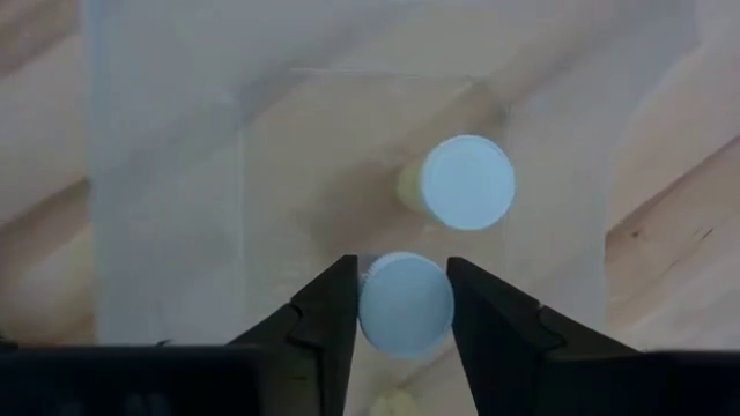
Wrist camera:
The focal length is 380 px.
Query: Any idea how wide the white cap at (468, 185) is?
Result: ~2.8 centimeters
